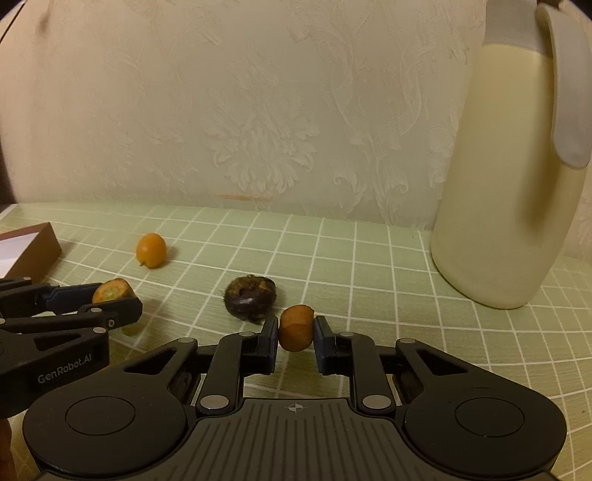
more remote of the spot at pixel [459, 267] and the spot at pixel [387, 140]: The spot at pixel [387, 140]
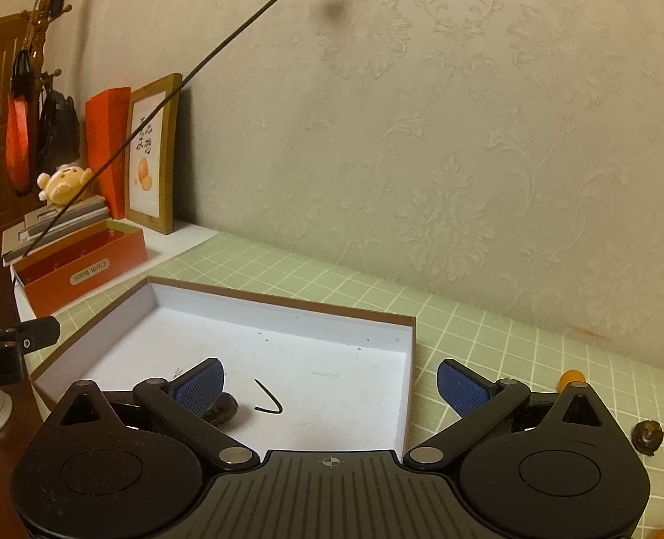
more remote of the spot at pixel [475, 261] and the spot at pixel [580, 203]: The spot at pixel [475, 261]
